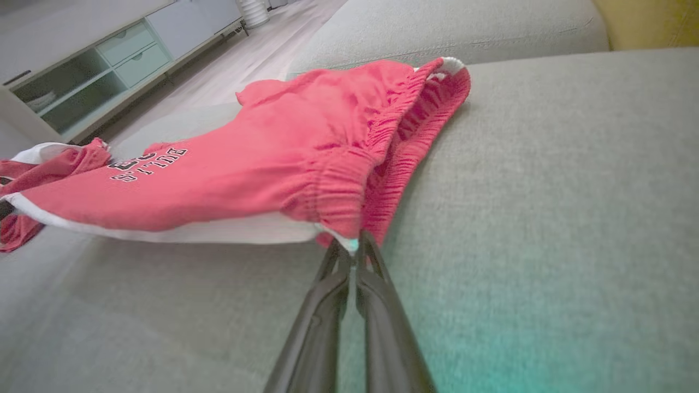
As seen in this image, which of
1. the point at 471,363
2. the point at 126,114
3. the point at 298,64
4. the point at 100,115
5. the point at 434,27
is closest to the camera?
the point at 471,363

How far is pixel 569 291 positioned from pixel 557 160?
7.8cm

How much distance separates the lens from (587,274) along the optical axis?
0.11 m

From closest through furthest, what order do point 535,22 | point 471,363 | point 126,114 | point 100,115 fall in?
point 471,363
point 535,22
point 100,115
point 126,114

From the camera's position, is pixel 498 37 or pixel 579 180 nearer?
pixel 579 180

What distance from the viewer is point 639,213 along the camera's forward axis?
11.4cm

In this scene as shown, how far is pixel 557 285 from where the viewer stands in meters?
0.11

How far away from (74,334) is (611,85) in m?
0.41

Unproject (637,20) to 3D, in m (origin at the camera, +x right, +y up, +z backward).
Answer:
(0.375, 0.259, -0.322)

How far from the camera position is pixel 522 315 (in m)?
0.10

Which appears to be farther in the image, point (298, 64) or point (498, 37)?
point (298, 64)

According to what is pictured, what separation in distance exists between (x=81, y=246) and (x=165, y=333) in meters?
0.18

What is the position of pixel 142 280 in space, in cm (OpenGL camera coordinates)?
(-14.5, -4.4, -18.5)

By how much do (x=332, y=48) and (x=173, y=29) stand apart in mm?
2293

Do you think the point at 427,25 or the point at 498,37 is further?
the point at 427,25

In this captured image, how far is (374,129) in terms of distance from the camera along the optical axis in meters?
0.17

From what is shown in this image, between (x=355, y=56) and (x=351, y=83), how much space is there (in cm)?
31.1

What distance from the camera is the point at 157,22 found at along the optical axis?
188.0cm

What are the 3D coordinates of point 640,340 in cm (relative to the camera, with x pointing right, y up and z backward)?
(10.1, -4.3, -8.8)

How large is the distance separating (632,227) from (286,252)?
6.56 inches

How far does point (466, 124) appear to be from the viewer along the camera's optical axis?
0.611 ft

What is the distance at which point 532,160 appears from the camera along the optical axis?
14.9 cm

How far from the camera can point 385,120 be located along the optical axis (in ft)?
0.55
